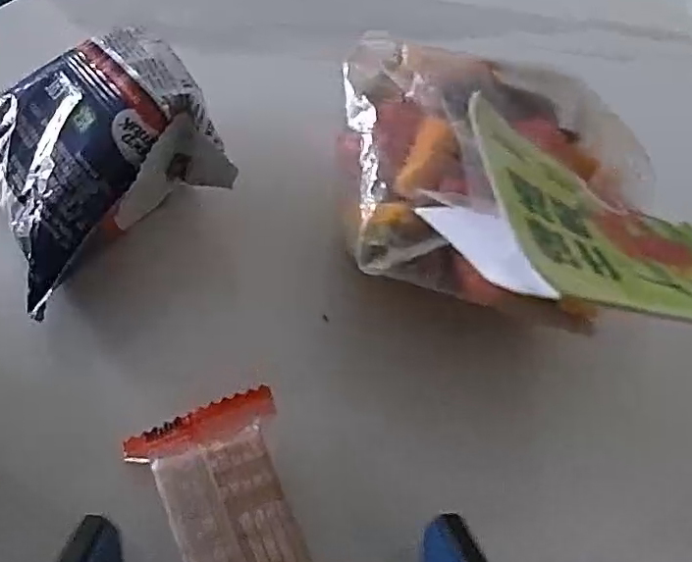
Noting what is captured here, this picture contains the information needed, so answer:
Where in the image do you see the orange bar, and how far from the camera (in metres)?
(243, 536), 0.107 metres

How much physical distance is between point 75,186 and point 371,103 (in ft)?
0.24

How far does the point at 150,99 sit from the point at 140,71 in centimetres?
1.3

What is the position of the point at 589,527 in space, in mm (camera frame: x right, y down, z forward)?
(62, 58, 132)

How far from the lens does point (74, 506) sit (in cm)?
11.7

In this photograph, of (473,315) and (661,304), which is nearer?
(661,304)

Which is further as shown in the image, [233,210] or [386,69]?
[233,210]

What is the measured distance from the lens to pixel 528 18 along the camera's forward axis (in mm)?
279

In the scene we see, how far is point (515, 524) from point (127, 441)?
0.09 m

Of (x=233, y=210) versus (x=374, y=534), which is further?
(x=233, y=210)

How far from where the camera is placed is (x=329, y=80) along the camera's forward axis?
218 millimetres

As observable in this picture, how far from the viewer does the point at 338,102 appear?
211 millimetres

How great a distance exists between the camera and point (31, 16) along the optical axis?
0.23 meters

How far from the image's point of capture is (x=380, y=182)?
0.13 metres

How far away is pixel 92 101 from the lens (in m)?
0.14

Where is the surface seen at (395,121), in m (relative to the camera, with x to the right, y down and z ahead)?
(0.012, -0.036, 0.133)

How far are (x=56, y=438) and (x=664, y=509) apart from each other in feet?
0.52

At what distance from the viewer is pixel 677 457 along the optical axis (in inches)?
5.79
